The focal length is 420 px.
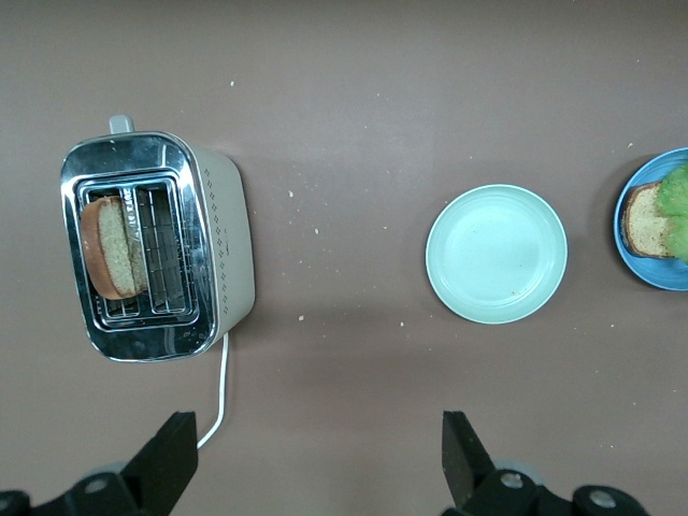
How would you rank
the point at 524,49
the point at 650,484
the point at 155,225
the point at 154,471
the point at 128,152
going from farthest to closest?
the point at 650,484
the point at 524,49
the point at 155,225
the point at 128,152
the point at 154,471

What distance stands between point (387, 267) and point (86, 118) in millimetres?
492

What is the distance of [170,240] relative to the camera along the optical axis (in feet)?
1.65

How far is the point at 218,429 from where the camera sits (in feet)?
2.16

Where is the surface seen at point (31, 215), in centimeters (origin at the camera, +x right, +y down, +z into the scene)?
(-47.9, -7.2, 62.6)

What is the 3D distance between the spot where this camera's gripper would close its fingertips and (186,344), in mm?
333

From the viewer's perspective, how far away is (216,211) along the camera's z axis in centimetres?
47.4

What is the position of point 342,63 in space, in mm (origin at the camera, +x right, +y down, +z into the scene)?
(-7, -279, 583)

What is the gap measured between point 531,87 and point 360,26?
0.831 feet

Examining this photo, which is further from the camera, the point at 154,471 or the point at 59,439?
the point at 59,439

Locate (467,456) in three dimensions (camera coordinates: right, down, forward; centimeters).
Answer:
(3.4, 5.5, 11.7)

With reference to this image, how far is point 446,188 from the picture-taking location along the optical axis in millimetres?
598

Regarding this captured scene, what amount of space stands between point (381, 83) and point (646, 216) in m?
0.41

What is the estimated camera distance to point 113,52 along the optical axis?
0.59 meters

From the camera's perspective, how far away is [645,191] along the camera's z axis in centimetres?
56.8

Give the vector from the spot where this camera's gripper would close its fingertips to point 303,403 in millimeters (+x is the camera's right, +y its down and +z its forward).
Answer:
(-58, 157, 483)

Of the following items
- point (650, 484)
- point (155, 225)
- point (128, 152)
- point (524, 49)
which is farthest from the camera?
point (650, 484)

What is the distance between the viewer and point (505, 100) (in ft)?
1.91

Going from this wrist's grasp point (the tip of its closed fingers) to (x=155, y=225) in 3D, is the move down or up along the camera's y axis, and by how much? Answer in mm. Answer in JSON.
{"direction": "up", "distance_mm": 105}

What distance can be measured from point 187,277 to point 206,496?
1.435 feet

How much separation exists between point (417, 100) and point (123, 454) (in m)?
0.72

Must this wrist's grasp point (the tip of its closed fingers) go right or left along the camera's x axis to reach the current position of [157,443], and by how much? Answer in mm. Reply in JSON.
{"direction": "left", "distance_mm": 47}

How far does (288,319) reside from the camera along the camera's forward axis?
0.63 metres

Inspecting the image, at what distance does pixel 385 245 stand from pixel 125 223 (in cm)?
33.9

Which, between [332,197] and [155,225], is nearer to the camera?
[155,225]

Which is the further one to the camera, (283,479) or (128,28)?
(283,479)

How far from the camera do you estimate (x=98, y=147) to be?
0.43 metres
